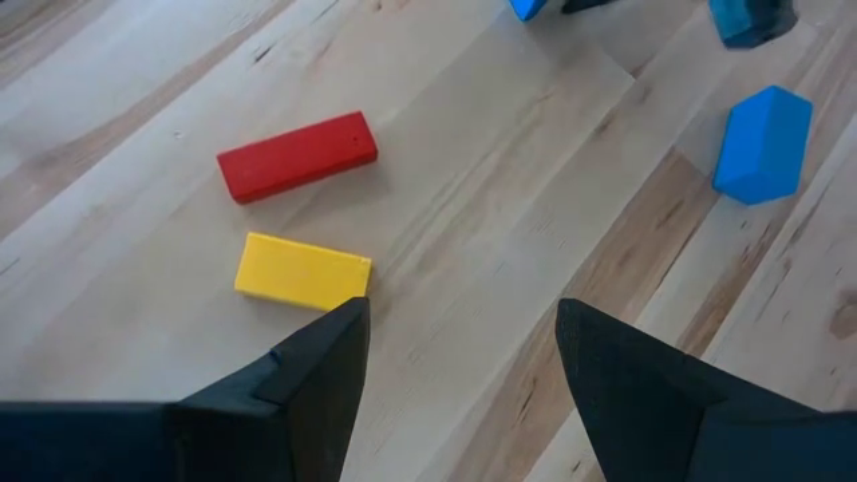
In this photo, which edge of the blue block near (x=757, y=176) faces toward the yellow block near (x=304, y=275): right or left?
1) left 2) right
1)
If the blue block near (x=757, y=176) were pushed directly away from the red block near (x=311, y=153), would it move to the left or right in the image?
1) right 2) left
1)
